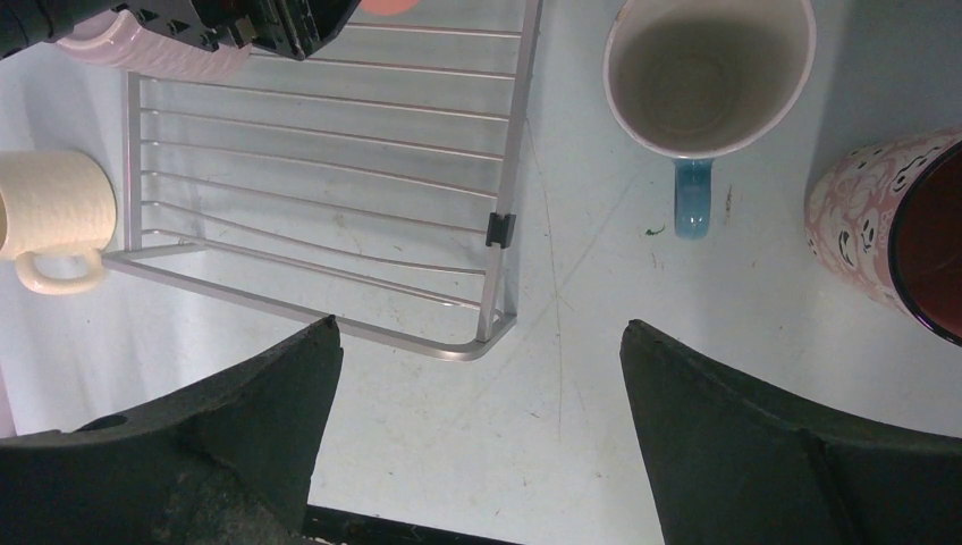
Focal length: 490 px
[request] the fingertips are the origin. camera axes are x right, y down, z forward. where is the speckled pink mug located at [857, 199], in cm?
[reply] (16.7, -4.9, 6.6)
